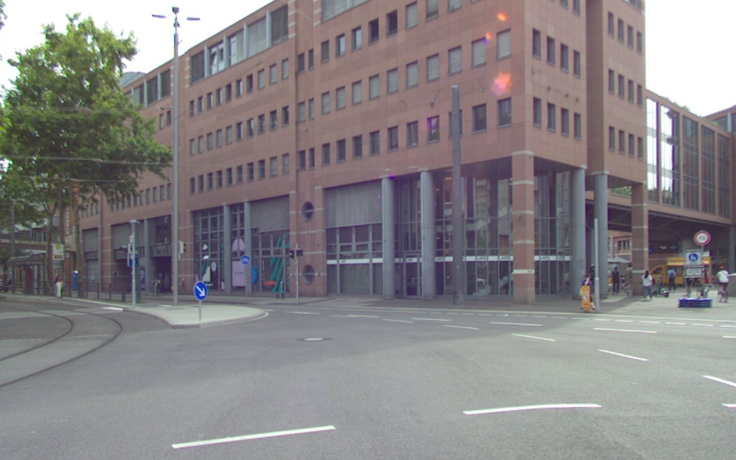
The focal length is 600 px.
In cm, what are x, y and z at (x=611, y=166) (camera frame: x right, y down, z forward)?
(1355, -342, 3520)

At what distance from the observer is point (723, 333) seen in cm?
1615

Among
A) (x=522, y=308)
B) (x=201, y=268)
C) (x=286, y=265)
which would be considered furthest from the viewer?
(x=201, y=268)

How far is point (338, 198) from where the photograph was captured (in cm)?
3710

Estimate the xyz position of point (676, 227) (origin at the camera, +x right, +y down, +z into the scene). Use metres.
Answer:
(32.35, -0.19, 66.20)

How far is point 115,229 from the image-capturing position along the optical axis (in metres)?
60.2

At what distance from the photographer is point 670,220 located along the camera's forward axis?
61.4 metres

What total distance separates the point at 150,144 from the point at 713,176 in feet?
217

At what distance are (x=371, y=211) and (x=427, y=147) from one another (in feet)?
16.9

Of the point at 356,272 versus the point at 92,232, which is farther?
the point at 92,232

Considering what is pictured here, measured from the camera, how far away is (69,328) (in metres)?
18.7

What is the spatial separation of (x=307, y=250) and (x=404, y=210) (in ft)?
24.6

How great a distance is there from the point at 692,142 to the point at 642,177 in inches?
1689

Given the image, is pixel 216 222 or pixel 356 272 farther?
pixel 216 222

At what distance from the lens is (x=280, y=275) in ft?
135

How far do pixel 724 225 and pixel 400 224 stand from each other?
5249cm

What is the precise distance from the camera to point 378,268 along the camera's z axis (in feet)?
116

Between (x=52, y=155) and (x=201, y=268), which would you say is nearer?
(x=52, y=155)

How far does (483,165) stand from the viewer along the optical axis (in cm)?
3070

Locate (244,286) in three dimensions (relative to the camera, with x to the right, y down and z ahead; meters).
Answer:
(-9.10, 4.07, 43.27)

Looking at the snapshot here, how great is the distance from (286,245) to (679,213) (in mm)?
40516

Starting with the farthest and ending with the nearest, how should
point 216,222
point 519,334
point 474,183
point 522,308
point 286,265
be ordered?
point 216,222, point 286,265, point 474,183, point 522,308, point 519,334

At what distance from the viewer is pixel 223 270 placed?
149ft
